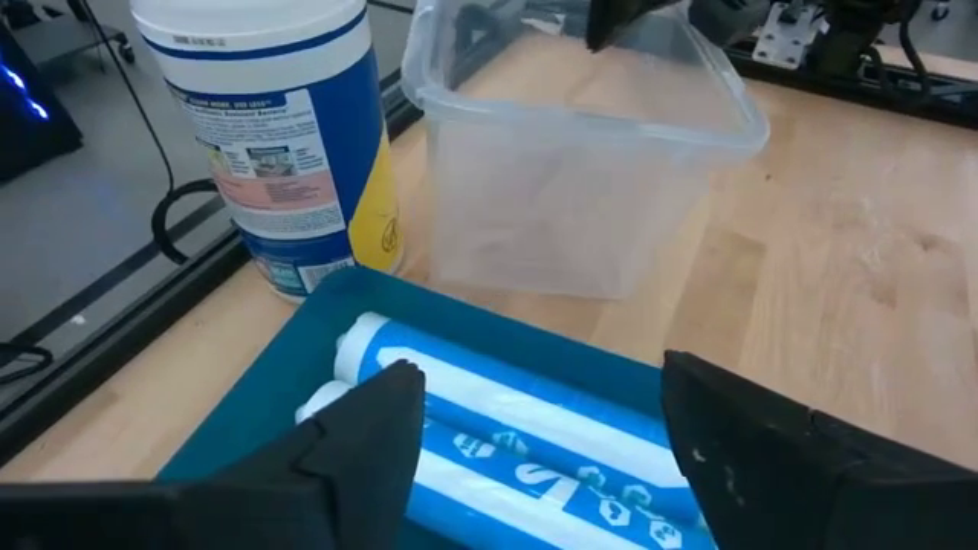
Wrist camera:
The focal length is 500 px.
Lining my fingers up with the Lysol wipes at (283,138) takes a sideways move of 123 millimeters left.
Only counting the approach direction, the Lysol wipes at (283,138) is forward of the fingertip plane by 176 millimeters.
Looking down the gripper's axis, the fingertips are behind the blue tray at (262,399) by 122 millimeters.
To be in line with the blue tray at (262,399), the fingertips should slide 130 millimeters left.
To aim directly at the blue tray at (262,399), the end effector must shift, in its own camera frame, down.
To point straight at the Lysol wipes at (283,138), the robot's hand shifts in its camera picture up.
